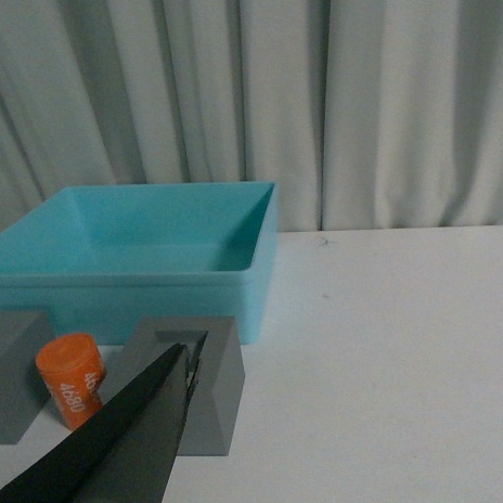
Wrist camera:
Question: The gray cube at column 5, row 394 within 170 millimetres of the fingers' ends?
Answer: Nope

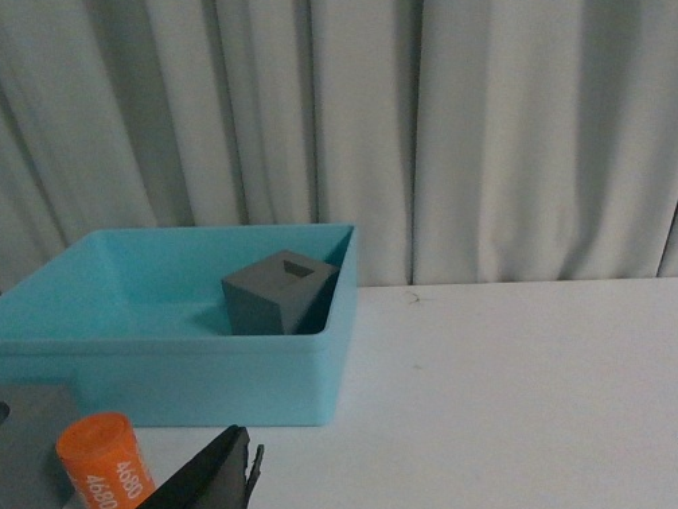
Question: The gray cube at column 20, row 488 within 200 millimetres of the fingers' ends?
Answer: Nope

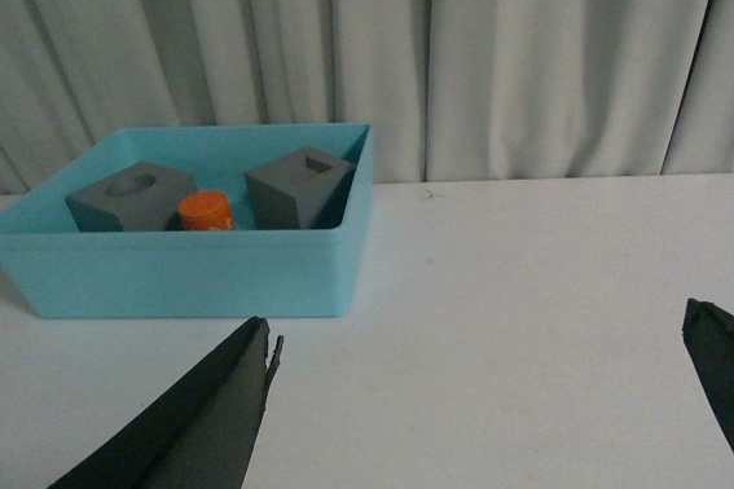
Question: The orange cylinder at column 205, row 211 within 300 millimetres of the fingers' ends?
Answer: Nope

